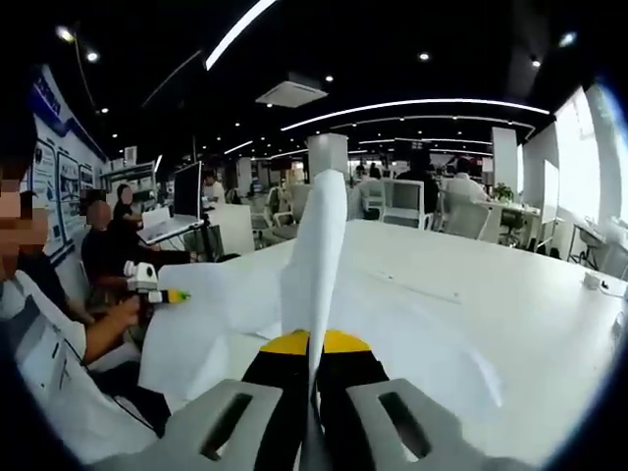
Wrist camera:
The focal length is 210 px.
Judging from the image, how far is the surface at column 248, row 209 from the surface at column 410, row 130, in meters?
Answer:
5.681
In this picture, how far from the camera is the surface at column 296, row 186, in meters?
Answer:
2.802
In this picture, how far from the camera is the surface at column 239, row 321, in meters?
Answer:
0.397
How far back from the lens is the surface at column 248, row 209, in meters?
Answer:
2.204
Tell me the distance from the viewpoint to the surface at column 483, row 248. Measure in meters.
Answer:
0.677
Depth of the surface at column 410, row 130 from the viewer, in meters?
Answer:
5.257
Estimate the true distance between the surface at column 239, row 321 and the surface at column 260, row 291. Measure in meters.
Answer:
0.127
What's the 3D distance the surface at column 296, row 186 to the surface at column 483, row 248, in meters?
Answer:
2.460
